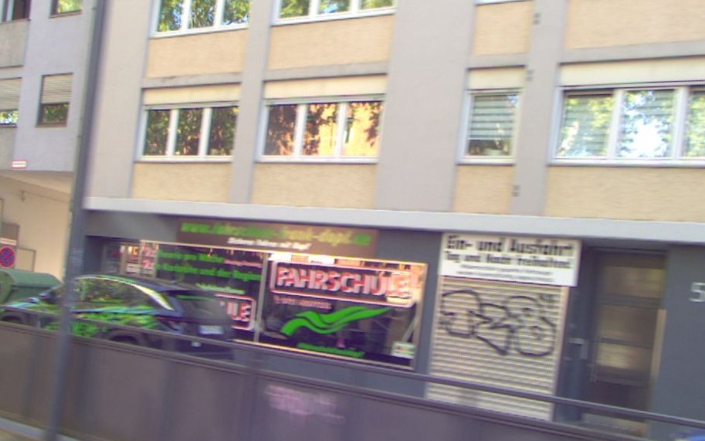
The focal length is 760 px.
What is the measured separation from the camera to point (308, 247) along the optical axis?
15339 millimetres

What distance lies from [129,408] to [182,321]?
595cm

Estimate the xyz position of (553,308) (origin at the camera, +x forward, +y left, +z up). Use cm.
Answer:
(1297, -337, -144)

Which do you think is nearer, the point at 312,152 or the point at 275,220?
the point at 275,220

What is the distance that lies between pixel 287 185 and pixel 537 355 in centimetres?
598

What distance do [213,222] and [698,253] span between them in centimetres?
947

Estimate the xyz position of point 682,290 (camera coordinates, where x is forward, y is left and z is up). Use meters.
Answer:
(12.08, -5.08, -1.06)

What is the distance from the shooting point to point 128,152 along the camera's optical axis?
1788cm

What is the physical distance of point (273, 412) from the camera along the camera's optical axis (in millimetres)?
4660

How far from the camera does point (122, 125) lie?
59.3 feet

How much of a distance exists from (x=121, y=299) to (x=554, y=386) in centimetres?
719

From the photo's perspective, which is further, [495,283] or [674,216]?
[495,283]

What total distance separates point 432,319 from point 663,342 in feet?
12.7

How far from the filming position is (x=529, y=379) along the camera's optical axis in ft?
42.4

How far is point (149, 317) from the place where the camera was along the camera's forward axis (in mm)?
11019

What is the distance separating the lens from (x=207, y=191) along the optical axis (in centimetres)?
1671

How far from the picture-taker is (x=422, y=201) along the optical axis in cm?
1419

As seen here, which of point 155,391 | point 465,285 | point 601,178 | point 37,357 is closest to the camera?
point 155,391

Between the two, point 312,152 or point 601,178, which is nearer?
point 601,178

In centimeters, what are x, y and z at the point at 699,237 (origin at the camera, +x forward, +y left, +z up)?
(1189, -523, -27)

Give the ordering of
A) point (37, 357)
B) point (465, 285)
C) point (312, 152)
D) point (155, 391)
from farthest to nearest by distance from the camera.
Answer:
1. point (312, 152)
2. point (465, 285)
3. point (37, 357)
4. point (155, 391)

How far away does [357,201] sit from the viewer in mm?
14915

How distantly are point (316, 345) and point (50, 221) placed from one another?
10.4m
